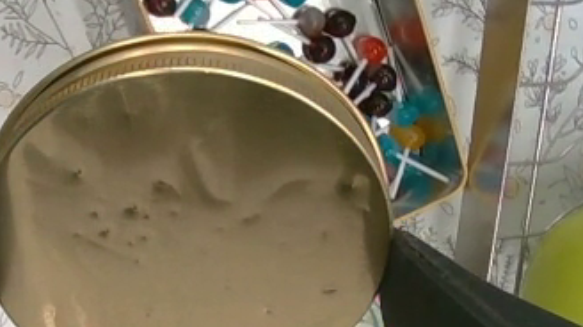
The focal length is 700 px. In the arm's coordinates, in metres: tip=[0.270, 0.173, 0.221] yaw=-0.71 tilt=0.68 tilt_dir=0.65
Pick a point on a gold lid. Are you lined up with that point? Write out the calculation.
Gold lid: pixel (185, 219)
Where the gripper would land if it went straight down: (189, 246)
Offset right in the image ≈ -0.003 m
Offset up in the image ≈ 0.011 m
Image right, in the arm's axes = (cos(yaw), sin(yaw)) = (cos(-0.71), sin(-0.71)) = (0.758, -0.652)
Image up, in the arm's axes = (-sin(yaw), cos(yaw)) = (0.652, 0.758)
Move = offset right · image right + offset up · image up = -0.003 · (0.758, -0.652) + 0.011 · (0.652, 0.758) = (0.005, 0.010) m
Target = tip + move = (0.270, 0.173) + (0.005, 0.010) = (0.275, 0.183) m
Length of the move = √(0.005² + 0.010²) = 0.011 m
Lined up (within 0.02 m)? 0.011 < 0.02, so yes
